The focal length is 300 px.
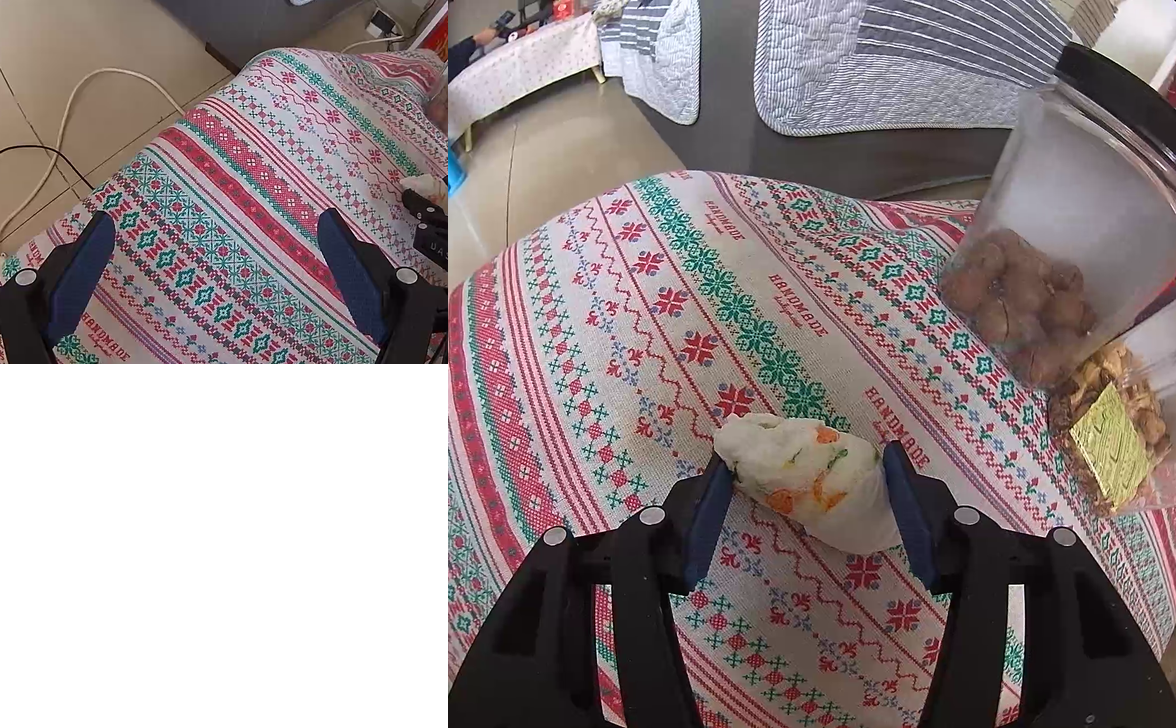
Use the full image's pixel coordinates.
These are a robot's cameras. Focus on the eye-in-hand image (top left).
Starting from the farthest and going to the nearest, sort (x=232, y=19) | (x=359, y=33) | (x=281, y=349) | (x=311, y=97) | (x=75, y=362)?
(x=359, y=33)
(x=232, y=19)
(x=311, y=97)
(x=281, y=349)
(x=75, y=362)

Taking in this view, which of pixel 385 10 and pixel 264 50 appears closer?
pixel 264 50

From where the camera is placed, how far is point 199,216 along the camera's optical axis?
20.9cm

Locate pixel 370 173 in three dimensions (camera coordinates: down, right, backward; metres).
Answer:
(-0.005, 0.134, -0.257)

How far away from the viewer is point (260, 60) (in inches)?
11.31

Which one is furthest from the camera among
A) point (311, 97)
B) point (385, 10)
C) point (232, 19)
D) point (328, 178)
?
point (385, 10)

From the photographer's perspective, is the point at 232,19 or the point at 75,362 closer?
the point at 75,362

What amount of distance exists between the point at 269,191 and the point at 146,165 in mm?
93

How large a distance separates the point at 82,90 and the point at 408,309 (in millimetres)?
581

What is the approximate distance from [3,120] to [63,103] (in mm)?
127

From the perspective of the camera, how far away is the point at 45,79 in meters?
0.499

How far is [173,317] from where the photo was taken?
0.600 feet

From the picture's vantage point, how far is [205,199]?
215 millimetres

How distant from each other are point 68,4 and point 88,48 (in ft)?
0.596

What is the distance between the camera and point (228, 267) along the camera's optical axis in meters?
0.202

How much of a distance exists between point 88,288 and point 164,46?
59.3 cm

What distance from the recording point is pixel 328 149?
256 mm

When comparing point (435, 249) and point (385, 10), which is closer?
point (435, 249)

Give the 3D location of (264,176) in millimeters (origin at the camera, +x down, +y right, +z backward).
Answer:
(-3, 30, -232)

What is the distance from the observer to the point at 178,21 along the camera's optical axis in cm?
61.8

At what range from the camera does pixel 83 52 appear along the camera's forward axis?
1.766 feet

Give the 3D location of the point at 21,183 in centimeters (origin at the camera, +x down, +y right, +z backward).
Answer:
(1.5, -33.6, -42.9)

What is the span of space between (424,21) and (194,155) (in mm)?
1015
